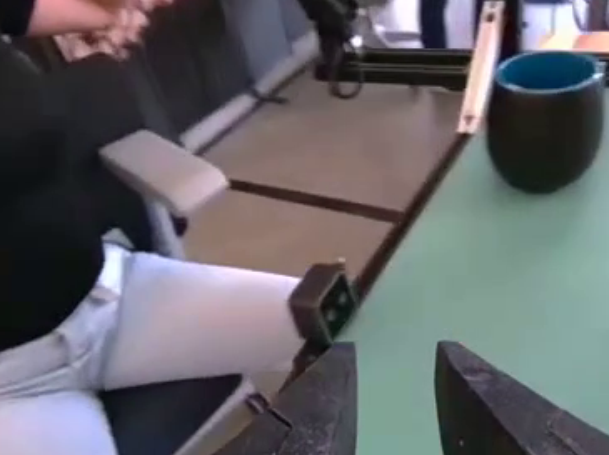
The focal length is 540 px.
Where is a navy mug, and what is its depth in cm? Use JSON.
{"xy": [546, 104], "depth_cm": 43.9}
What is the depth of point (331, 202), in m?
1.90
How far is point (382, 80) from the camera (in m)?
0.75
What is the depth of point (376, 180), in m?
1.95
